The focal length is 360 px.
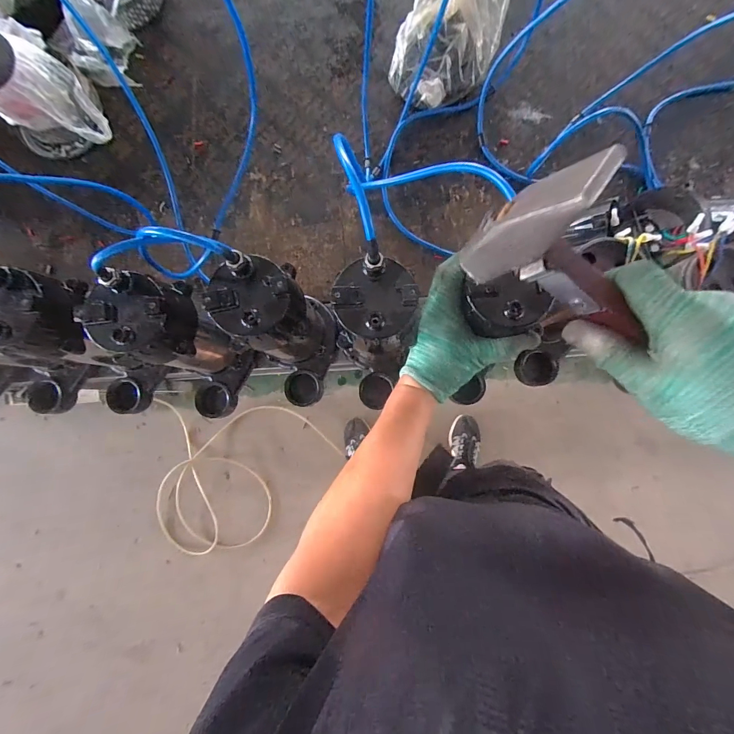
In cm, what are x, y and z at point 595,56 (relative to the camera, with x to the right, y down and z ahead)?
(39.3, -53.6, 62.8)

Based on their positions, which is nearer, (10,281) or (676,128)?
(10,281)

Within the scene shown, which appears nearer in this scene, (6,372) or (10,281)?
(10,281)

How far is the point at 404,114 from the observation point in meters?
0.60

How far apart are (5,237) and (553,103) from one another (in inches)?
38.19

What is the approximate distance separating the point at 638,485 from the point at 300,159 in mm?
1560

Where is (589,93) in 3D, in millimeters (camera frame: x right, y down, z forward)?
(379, -464, 619)

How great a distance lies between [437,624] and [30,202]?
0.87 m

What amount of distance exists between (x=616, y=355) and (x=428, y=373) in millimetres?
178

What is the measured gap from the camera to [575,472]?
1412 mm

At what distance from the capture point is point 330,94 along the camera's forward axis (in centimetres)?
64.3

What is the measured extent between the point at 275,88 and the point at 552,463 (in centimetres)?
145.4

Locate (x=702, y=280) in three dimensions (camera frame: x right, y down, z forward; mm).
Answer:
(370, -96, 401)

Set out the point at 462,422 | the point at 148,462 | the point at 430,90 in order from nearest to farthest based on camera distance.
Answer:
the point at 430,90 → the point at 462,422 → the point at 148,462

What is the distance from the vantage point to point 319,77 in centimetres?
64.3

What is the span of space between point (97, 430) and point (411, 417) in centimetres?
147.7

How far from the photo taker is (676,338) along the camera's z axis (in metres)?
0.21

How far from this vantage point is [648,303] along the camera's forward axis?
8.82 inches

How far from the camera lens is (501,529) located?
297 mm

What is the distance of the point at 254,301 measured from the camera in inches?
14.59

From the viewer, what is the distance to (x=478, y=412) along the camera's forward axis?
141.7 cm

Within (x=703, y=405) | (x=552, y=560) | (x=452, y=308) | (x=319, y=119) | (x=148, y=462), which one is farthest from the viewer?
(x=148, y=462)

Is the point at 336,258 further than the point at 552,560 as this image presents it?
Yes
